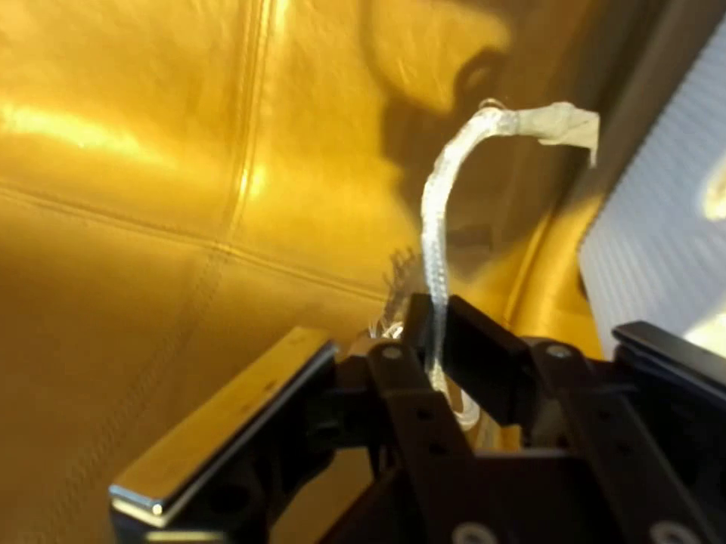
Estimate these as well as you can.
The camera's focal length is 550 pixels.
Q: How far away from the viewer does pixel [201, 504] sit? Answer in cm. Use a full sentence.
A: From the viewpoint of this photo, pixel [201, 504] is 8.3 cm away.
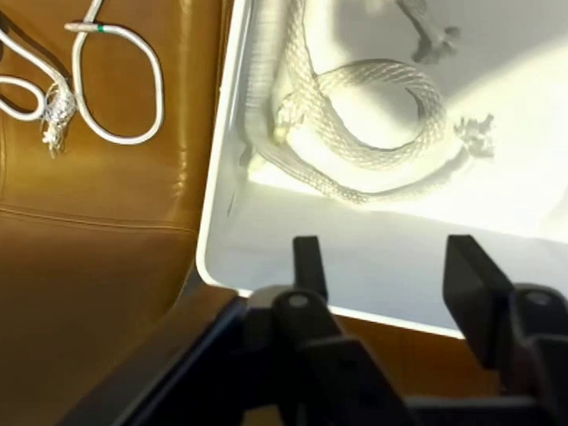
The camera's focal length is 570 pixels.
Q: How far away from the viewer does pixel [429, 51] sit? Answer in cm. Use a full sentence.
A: From the viewpoint of this photo, pixel [429, 51] is 46.7 cm away.
